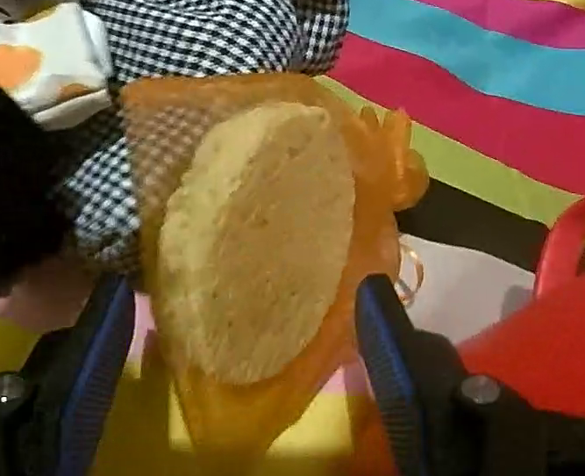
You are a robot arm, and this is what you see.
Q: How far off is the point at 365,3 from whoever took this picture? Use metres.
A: Looks like 0.343 metres.
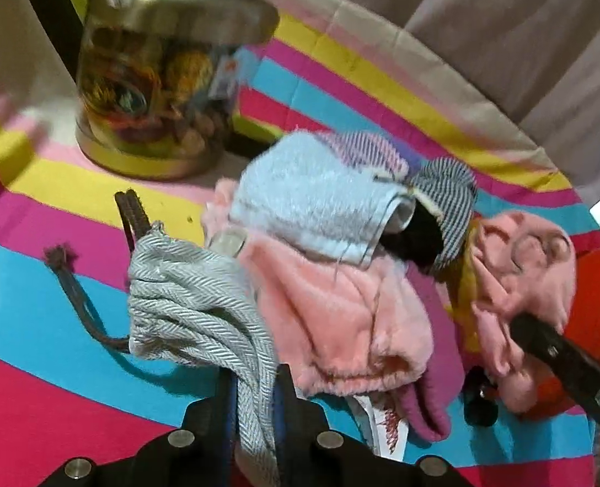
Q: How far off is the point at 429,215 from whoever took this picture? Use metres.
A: Looks like 0.265 metres.
